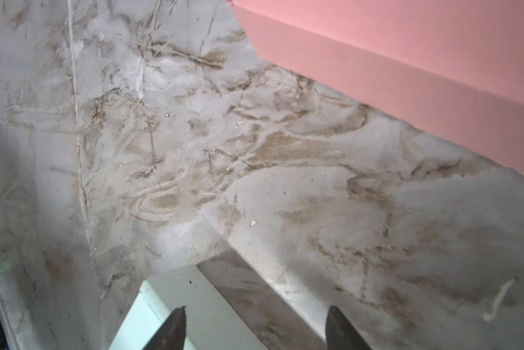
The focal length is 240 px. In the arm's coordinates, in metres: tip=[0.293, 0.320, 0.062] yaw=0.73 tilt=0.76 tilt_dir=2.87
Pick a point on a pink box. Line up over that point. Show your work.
Pink box: at (474, 52)
Spot straight below the gripper: (287, 293)
Offset right in the image ≈ 0.076 m
Offset up in the image ≈ 0.081 m
Image right, in the arm's axes = (cos(yaw), sin(yaw)) = (cos(0.73), sin(0.73)) = (0.745, 0.667)
Image up, in the arm's axes = (-sin(yaw), cos(yaw)) = (-0.667, 0.745)
Move = offset right · image right + offset up · image up = 0.076 · (0.745, 0.667) + 0.081 · (-0.667, 0.745) = (0.003, 0.111) m
Target = tip + move = (0.293, 0.320) + (0.003, 0.111) = (0.296, 0.431) m
Length of the move = √(0.003² + 0.111²) = 0.111 m
Lined up before the move (within 0.02 m)? 0.111 ≥ 0.02, so no
